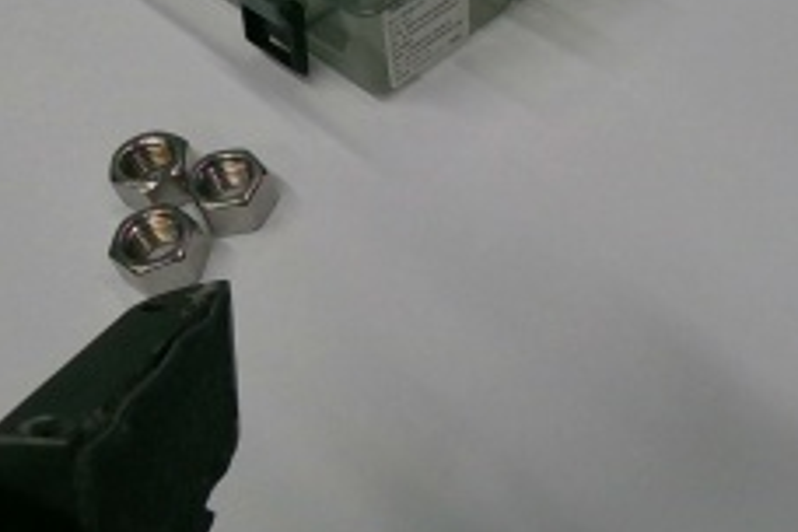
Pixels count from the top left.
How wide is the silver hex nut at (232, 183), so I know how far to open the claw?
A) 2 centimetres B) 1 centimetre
A) 2 centimetres
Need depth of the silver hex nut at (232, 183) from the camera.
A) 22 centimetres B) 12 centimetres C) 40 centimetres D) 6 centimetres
A) 22 centimetres
